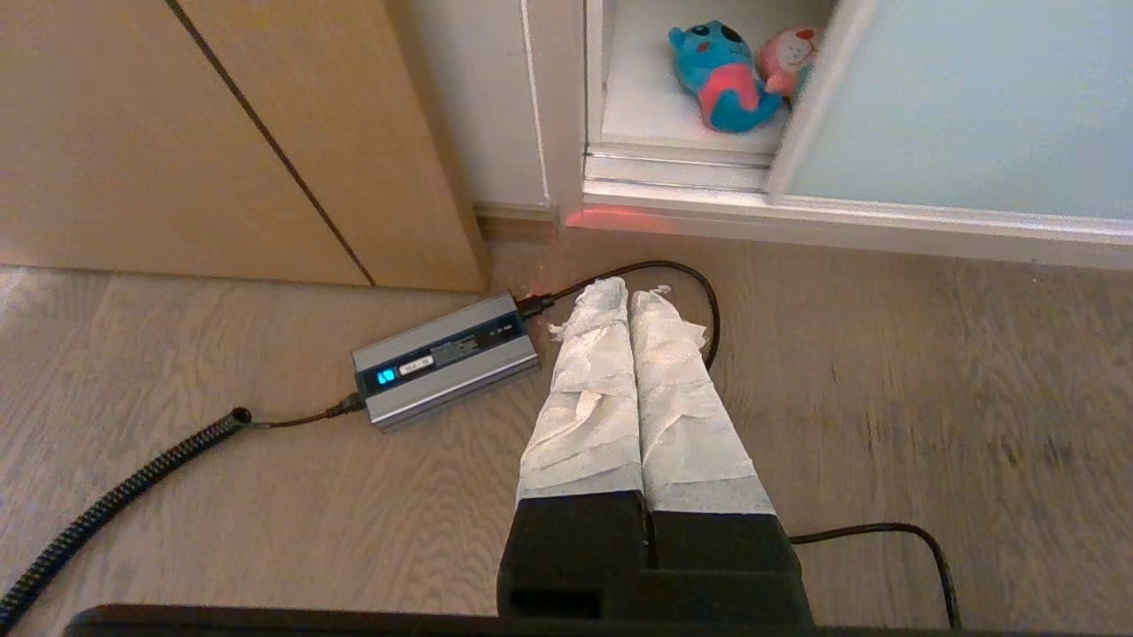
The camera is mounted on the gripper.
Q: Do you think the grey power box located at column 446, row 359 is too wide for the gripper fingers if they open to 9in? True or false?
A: false
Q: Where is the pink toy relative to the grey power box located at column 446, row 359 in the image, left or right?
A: right
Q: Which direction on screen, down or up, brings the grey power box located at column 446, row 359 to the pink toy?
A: up
